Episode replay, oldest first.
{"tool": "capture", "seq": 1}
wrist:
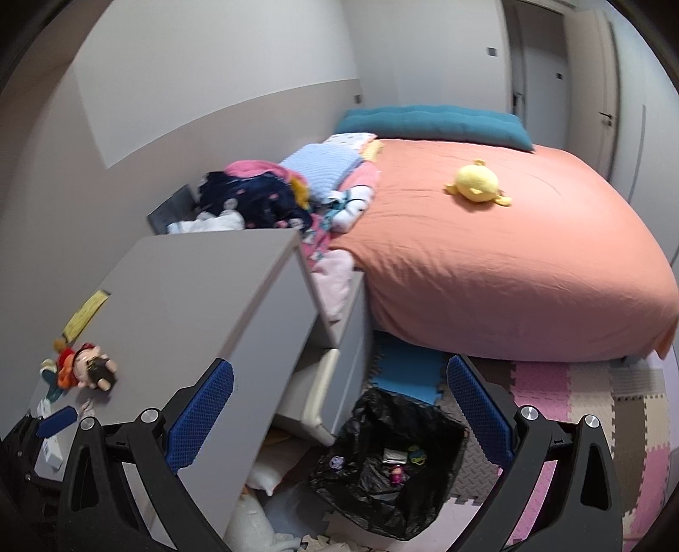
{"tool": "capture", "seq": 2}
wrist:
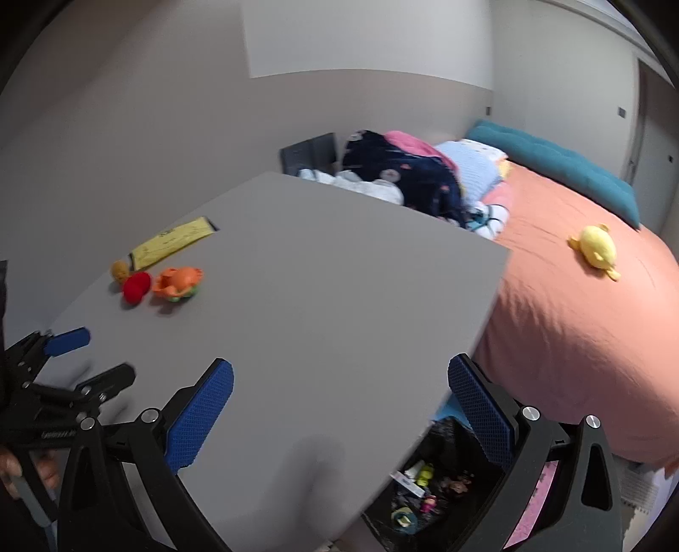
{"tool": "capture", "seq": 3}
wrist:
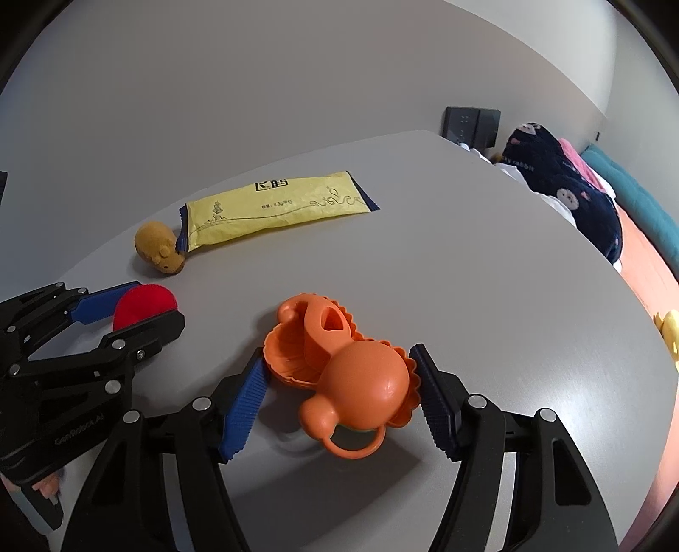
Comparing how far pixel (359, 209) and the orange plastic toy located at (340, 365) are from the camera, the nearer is the orange plastic toy located at (340, 365).
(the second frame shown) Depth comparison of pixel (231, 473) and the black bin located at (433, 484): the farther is the black bin located at (433, 484).
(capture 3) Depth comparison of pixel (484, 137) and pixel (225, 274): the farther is pixel (484, 137).
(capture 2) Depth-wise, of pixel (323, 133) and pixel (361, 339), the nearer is pixel (361, 339).
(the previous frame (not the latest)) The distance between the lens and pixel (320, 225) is 34 cm.
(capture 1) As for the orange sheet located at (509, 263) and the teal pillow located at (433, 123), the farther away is the teal pillow.
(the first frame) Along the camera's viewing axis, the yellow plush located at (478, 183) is 82 cm out.
